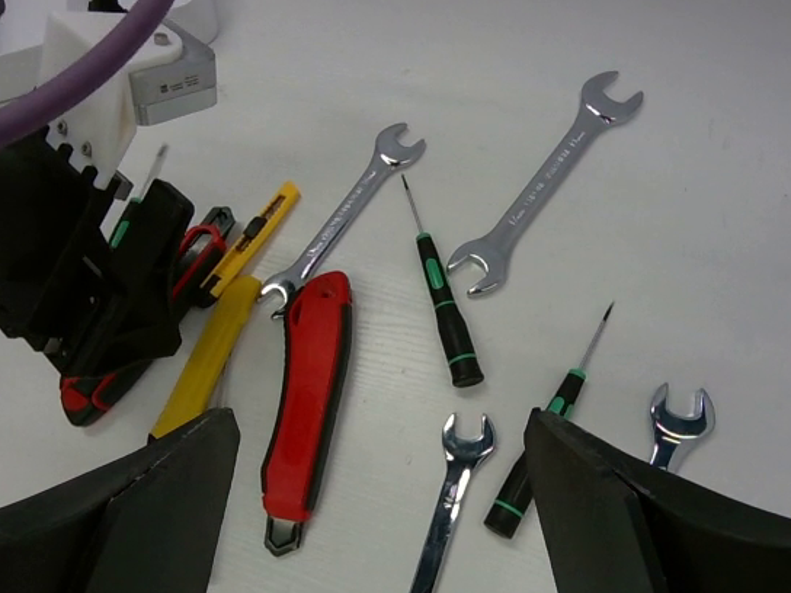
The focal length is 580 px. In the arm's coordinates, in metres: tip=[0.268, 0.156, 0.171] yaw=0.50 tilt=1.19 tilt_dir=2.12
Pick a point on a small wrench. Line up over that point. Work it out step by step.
Small wrench: at (434, 554)
Where the gripper would land: (420, 483)
Error right in the picture ~ 0.007 m
Error up in the picture ~ -0.036 m
Picture right, in the arm's axes = (cos(yaw), sin(yaw)) = (cos(0.50), sin(0.50)) = (0.878, 0.479)
Picture up, in the arm's axes = (-sin(yaw), cos(yaw)) = (-0.479, 0.878)
Move = error right * picture right + error up * picture up = 0.007 * (0.878, 0.479) + (-0.036) * (-0.479, 0.878) = (0.023, -0.028) m
New position = tip + move = (0.268, 0.156) + (0.023, -0.028) = (0.291, 0.128) m
Length of the move = sqrt(0.023**2 + (-0.028)**2) = 0.036 m
Lined up to begin with (within 0.02 m)? 0.036 >= 0.02, so no
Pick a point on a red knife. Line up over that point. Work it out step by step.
Red knife: at (311, 396)
Where the gripper would land: (420, 483)
Error right in the picture ~ -0.056 m
Error up in the picture ~ 0.045 m
Picture right, in the arm's axes = (cos(yaw), sin(yaw)) = (cos(0.50), sin(0.50)) = (0.878, 0.479)
Picture up, in the arm's axes = (-sin(yaw), cos(yaw)) = (-0.479, 0.878)
Move = error right * picture right + error up * picture up = -0.056 * (0.878, 0.479) + 0.045 * (-0.479, 0.878) = (-0.071, 0.013) m
New position = tip + move = (0.268, 0.156) + (-0.071, 0.013) = (0.197, 0.169) m
Length of the move = sqrt((-0.071)**2 + 0.013**2) = 0.072 m
Lined up to begin with (within 0.02 m)? 0.072 >= 0.02, so no
